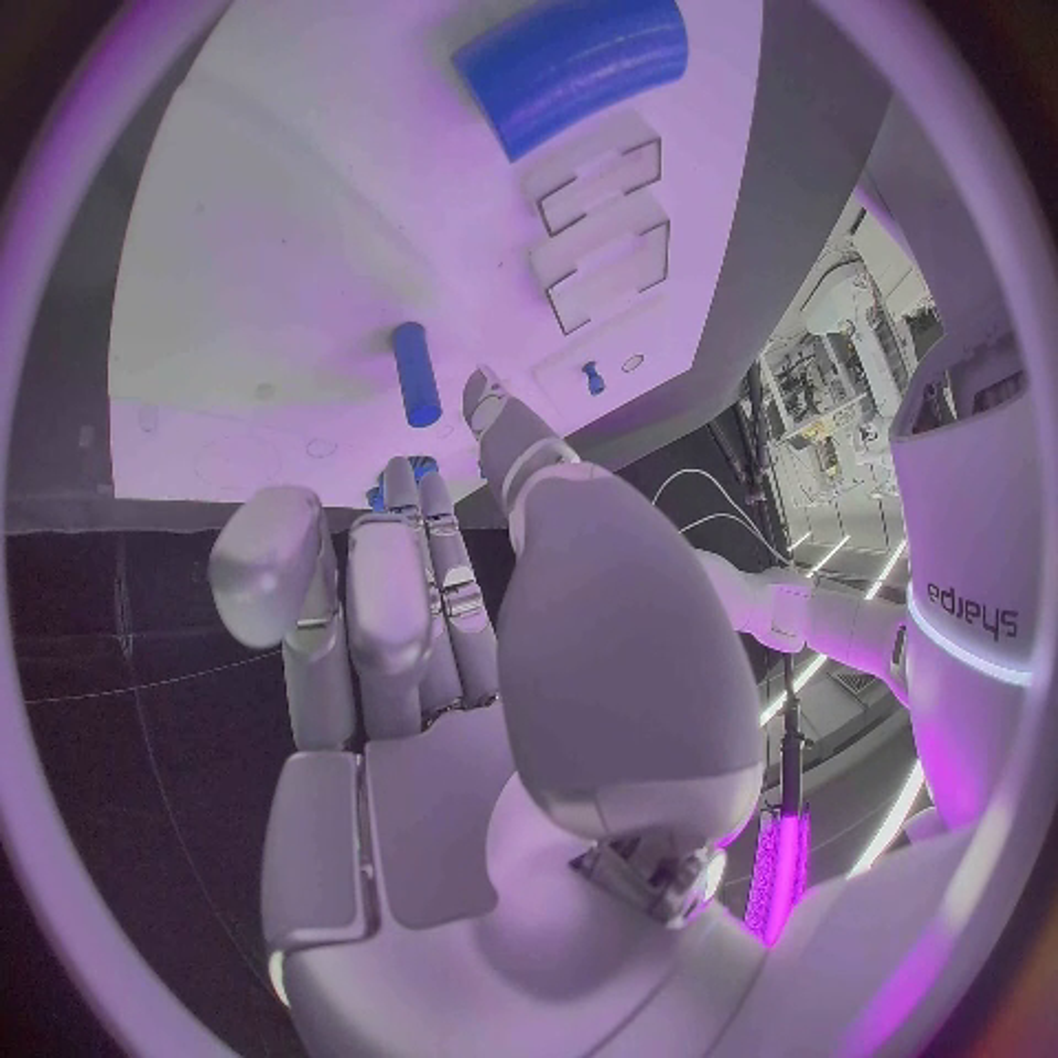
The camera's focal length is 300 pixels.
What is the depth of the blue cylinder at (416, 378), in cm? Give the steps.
True size ~ 4.5 cm
Edge pixels: (406, 323), (426, 426)
Apparent size = sqrt((426 - 406)**2 + (426 - 323)**2) = 105 px
Distance from the camera = focal length * true size / apparent size = 300 * 4.5 / 105 = 12.9 cm
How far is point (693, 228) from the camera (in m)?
0.12
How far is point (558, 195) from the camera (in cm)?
8.9
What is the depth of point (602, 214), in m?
0.10
